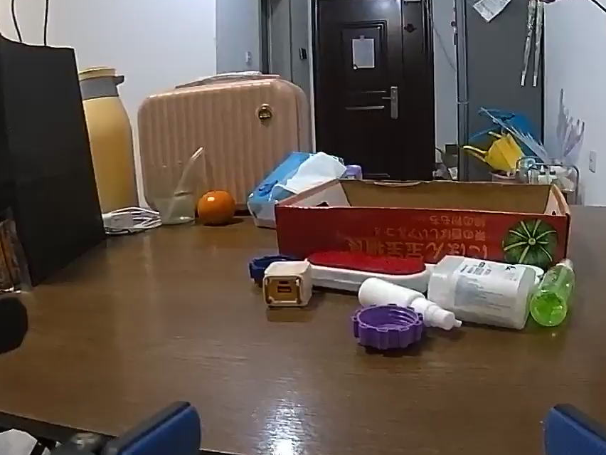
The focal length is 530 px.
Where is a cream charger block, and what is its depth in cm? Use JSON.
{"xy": [286, 287], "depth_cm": 48.6}
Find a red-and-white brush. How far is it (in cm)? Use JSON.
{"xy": [366, 268], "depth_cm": 50.8}
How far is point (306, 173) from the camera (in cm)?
80.8
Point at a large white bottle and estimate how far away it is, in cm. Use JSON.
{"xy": [484, 293], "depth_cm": 42.1}
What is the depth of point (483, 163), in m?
3.314
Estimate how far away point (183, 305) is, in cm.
50.3
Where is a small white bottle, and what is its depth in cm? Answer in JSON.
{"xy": [405, 300], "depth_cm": 43.6}
